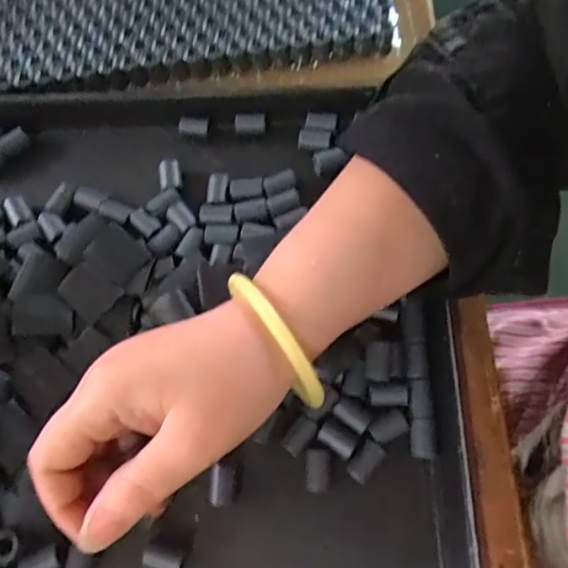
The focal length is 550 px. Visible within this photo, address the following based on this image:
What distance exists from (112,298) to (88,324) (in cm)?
1.9

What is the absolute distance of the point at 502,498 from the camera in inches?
11.80

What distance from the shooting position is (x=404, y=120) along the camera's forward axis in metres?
0.268

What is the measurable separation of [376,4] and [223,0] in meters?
0.105

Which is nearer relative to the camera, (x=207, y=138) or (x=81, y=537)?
(x=81, y=537)

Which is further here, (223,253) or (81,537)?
(223,253)

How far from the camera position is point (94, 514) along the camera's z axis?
0.213 m

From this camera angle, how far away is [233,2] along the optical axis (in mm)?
383

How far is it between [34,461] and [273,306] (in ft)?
0.364

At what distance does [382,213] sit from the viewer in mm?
244

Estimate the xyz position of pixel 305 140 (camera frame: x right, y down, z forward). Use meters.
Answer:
(0.014, -0.093, 0.357)

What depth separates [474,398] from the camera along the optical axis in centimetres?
32.2

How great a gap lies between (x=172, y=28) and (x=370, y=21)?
13.5 cm

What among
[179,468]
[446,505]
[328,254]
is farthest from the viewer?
[446,505]

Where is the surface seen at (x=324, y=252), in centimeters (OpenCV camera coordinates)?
(1.7, -1.4, 24.0)

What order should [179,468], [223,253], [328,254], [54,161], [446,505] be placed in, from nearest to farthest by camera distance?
[179,468] < [328,254] < [446,505] < [223,253] < [54,161]

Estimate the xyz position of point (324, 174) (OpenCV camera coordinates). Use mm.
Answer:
(26, -70, 353)

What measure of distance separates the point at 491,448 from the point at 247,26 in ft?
1.014

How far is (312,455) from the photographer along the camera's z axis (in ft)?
0.933

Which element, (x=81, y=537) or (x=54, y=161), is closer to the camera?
(x=81, y=537)

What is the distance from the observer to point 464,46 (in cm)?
27.2

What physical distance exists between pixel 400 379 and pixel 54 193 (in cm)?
24.3

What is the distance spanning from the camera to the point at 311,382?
231 mm
